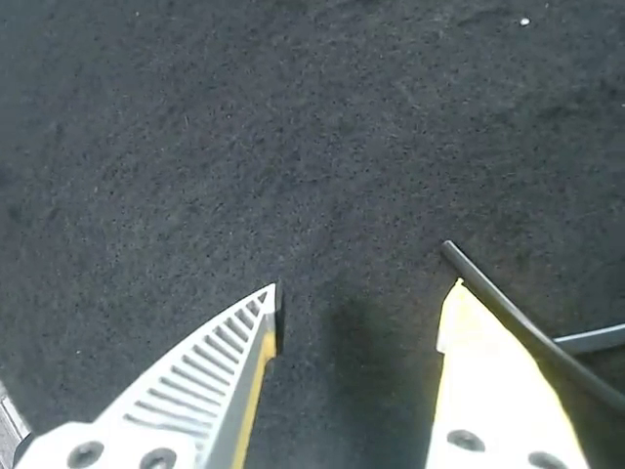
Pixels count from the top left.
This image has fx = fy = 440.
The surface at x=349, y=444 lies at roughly 0.13 m from the camera.
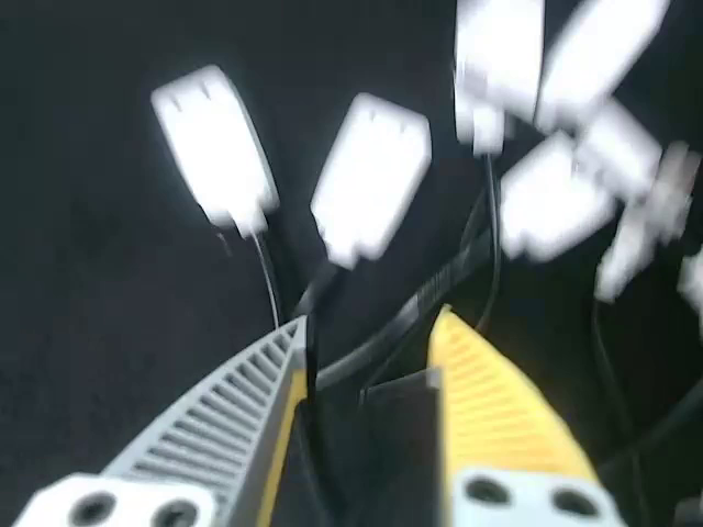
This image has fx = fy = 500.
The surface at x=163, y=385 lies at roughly 0.21 m from the camera.
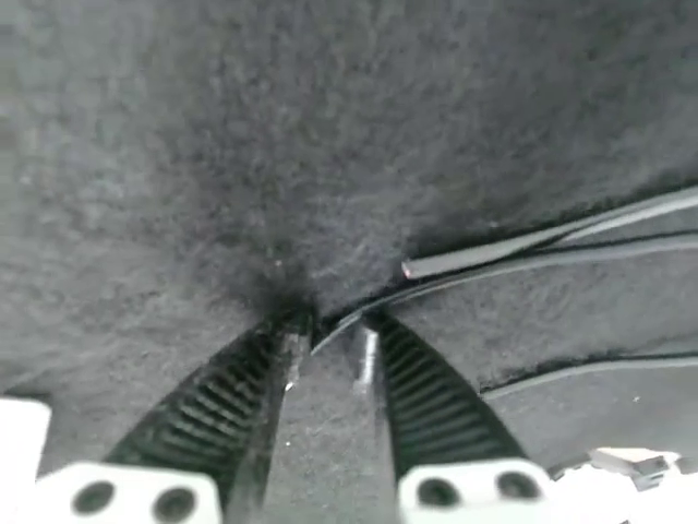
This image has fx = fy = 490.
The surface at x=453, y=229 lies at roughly 0.10 m from the camera.
